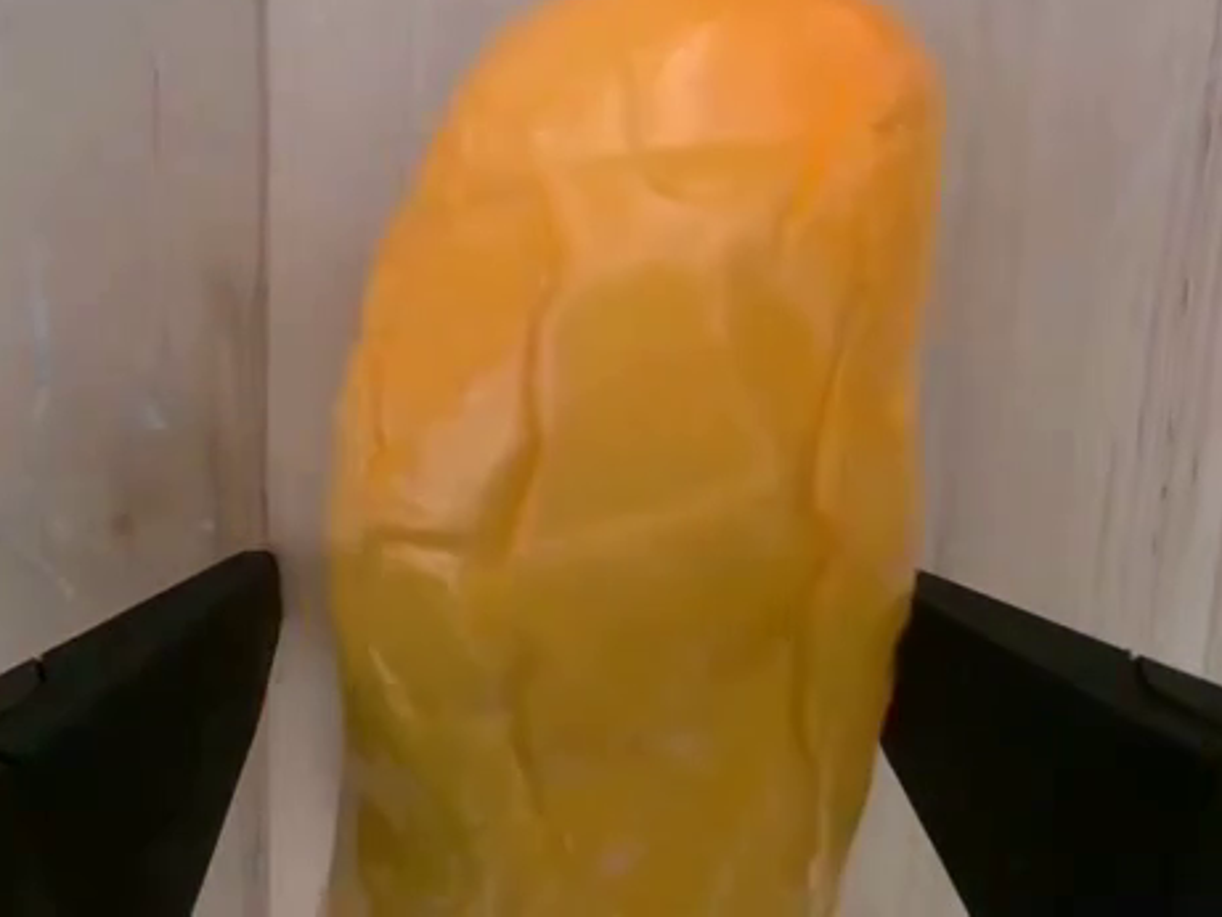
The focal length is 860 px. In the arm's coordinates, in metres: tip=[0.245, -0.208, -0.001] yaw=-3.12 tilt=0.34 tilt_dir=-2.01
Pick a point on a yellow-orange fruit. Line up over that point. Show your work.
Yellow-orange fruit: pixel (626, 441)
Going straight down, the gripper lands at: (566, 597)
Error right in the image ≈ -0.003 m
Error up in the image ≈ 0.022 m
Image right, in the arm's axes = (cos(yaw), sin(yaw)) = (cos(-3.12), sin(-3.12)) = (-1.000, -0.022)
Image up, in the arm's axes = (-sin(yaw), cos(yaw)) = (0.022, -1.000)
Move = error right * image right + error up * image up = -0.003 * (-1.000, -0.022) + 0.022 * (0.022, -1.000) = (0.003, -0.022) m
Target = tip + move = (0.245, -0.208) + (0.003, -0.022) = (0.248, -0.230) m
Length of the move = sqrt(0.003^2 + (-0.022)^2) = 0.022 m
Lined up before the move (within 0.02 m)? 0.022 >= 0.02, so no
